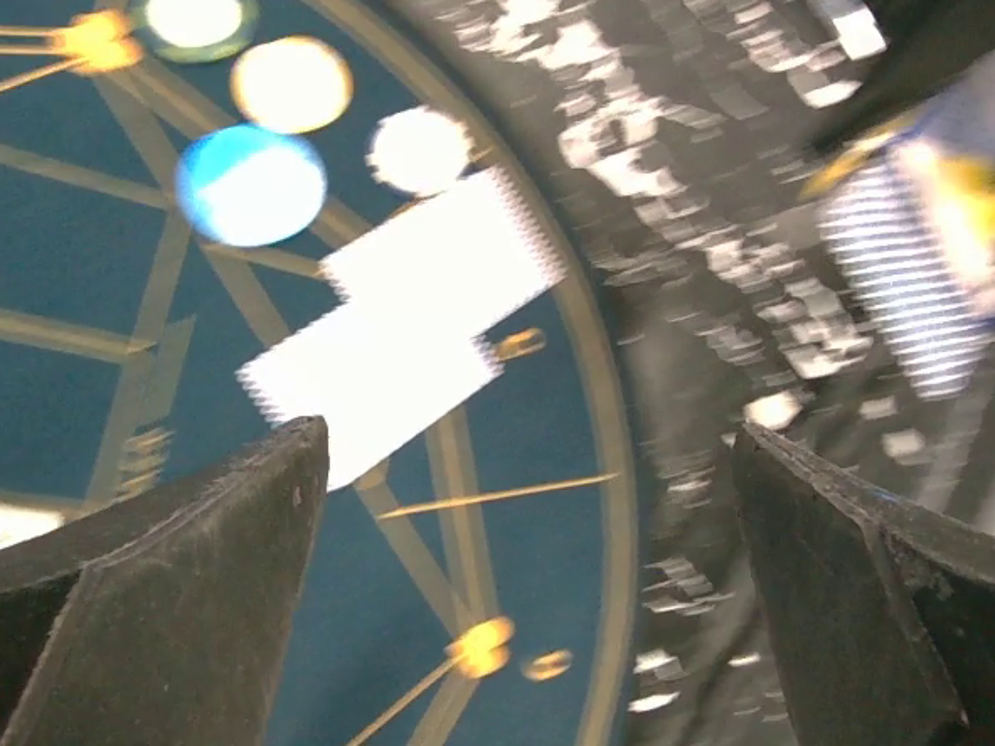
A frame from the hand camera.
Question: Does the blue small-blind disc @ (250,169) surpass 3.6 centimeters in width? (Y/N)
Answer: Y

